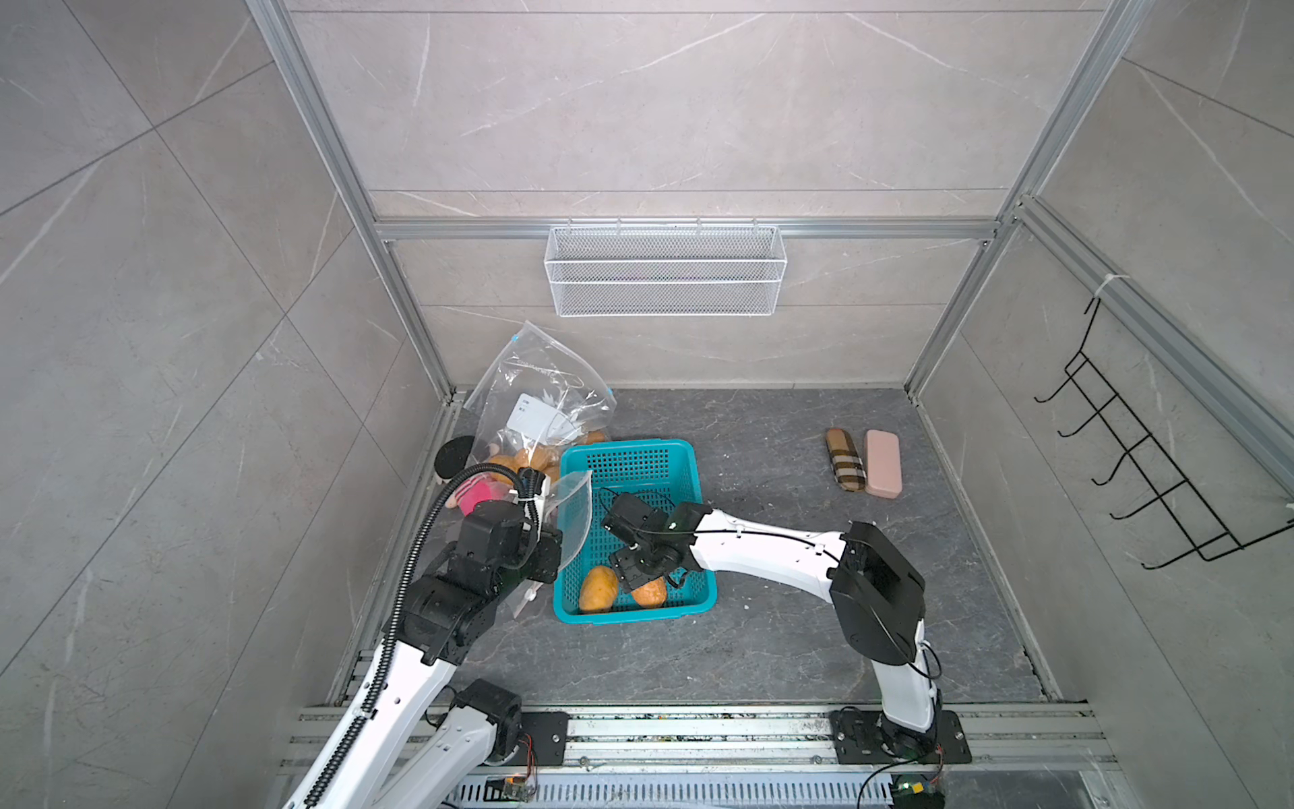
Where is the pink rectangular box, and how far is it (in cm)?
(883, 479), 103.1 cm
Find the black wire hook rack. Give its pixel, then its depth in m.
(1208, 538), 0.597 m
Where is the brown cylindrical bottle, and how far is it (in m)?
(848, 466), 1.048 m
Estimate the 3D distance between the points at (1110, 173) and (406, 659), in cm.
113.5
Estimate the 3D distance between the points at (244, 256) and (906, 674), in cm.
98.7
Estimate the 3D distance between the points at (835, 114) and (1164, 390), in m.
0.625
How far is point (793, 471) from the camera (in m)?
1.075
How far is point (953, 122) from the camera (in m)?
0.813
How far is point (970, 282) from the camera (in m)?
1.021
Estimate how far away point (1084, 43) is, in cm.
73.3
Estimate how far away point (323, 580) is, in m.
0.811
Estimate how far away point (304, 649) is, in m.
0.779
